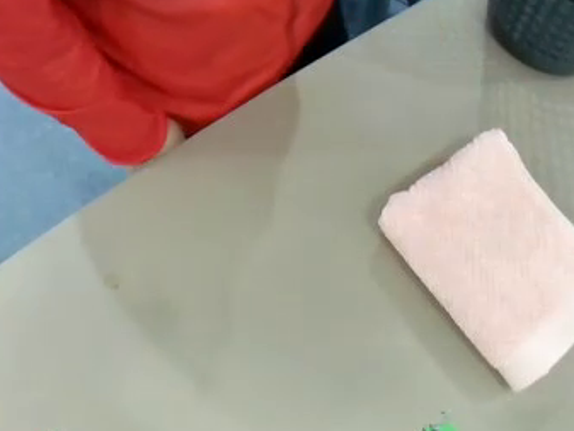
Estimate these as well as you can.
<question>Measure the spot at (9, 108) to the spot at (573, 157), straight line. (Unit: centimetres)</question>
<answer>About 166.6 centimetres</answer>
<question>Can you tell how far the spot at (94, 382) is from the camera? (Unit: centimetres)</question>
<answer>About 62.7 centimetres</answer>
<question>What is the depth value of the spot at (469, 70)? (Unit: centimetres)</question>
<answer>About 84.6 centimetres</answer>
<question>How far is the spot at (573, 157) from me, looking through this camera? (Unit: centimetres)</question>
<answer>About 79.5 centimetres</answer>
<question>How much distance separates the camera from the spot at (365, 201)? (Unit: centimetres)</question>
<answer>About 74.2 centimetres</answer>
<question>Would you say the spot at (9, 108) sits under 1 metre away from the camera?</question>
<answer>No</answer>
